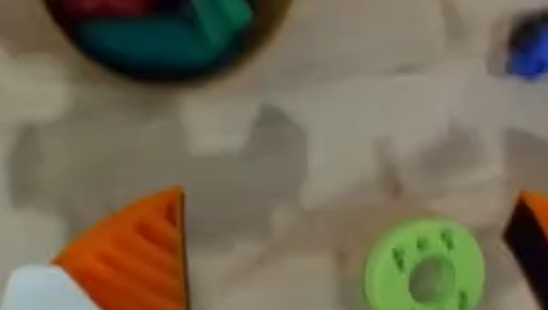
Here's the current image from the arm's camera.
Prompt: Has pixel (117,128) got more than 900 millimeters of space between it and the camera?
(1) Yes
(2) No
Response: (2)

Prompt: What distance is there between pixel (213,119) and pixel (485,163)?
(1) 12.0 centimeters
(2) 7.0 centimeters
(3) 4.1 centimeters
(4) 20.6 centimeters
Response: (4)

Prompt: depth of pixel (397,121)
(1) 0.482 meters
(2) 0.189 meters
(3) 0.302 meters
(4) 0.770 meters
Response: (1)

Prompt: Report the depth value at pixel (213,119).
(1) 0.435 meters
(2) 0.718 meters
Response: (1)

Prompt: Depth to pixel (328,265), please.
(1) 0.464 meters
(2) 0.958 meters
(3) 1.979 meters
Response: (1)

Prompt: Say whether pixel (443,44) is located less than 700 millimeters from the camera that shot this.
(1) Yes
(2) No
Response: (1)

